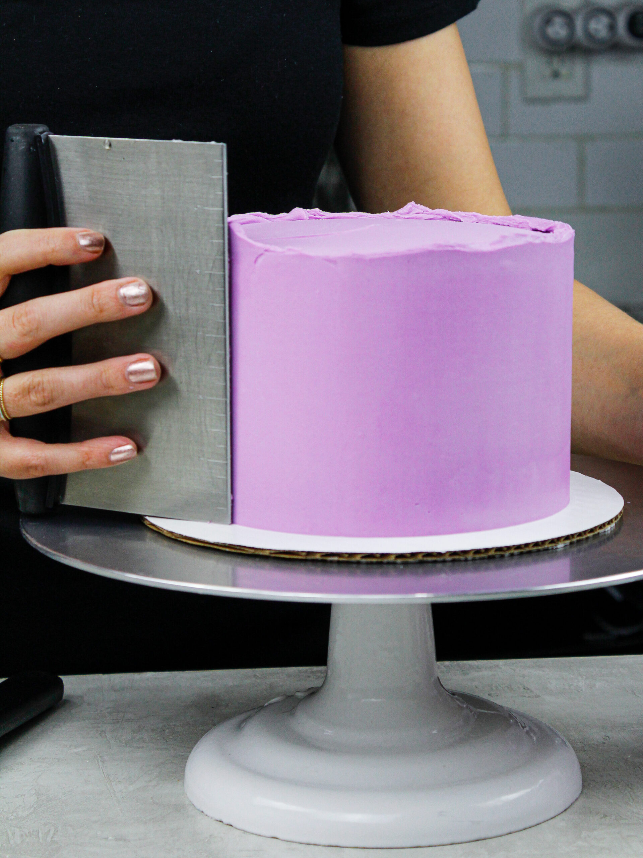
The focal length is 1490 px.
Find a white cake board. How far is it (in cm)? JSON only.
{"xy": [529, 533], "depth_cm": 79.6}
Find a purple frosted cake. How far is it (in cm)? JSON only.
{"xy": [399, 371], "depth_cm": 78.2}
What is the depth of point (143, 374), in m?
0.78
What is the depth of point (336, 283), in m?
0.78
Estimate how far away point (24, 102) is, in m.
1.05
